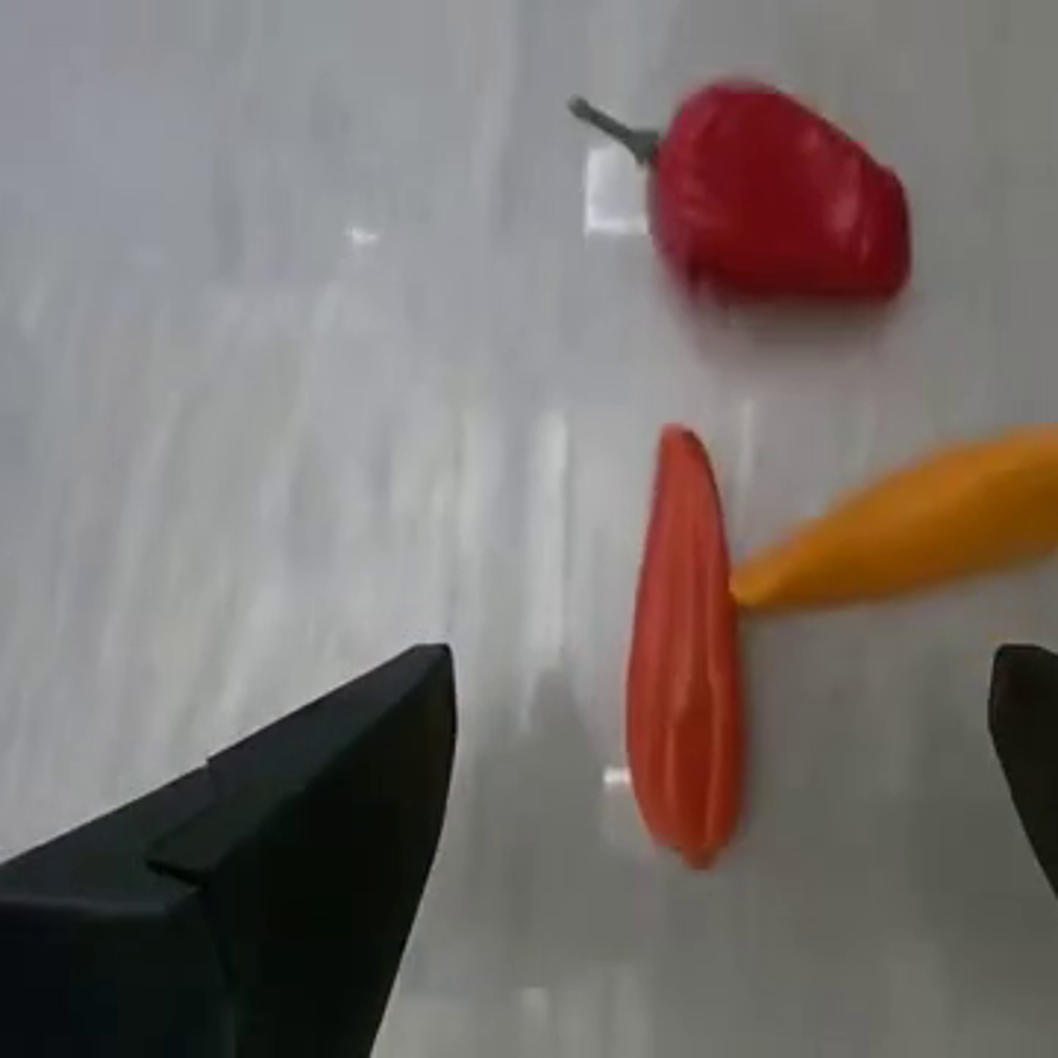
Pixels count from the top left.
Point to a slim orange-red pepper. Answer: (x=686, y=653)
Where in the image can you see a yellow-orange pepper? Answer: (x=959, y=521)
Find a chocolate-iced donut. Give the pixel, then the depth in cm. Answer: I can't answer that: there isn't a chocolate-iced donut in the photo.
